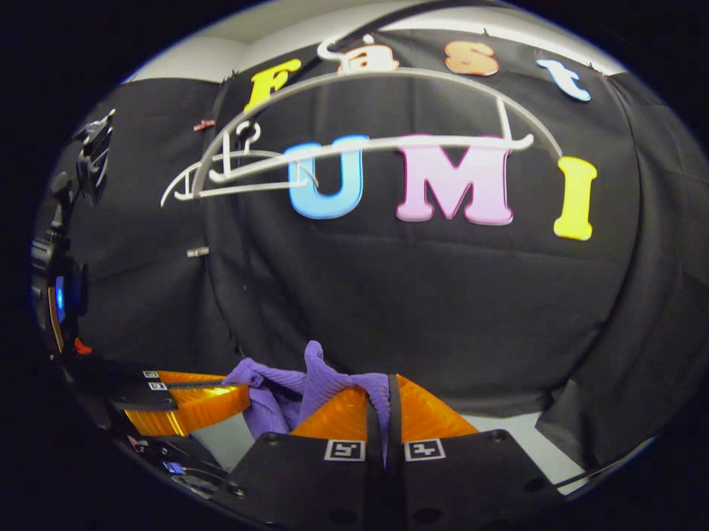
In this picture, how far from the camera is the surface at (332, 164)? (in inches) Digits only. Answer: 27.6
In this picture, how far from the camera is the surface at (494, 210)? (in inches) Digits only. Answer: 22.8
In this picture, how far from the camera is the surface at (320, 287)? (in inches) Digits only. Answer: 33.8
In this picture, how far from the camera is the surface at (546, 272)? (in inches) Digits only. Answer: 22.3
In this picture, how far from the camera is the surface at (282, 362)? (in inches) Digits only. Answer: 43.0
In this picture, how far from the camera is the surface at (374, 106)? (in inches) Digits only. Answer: 23.2
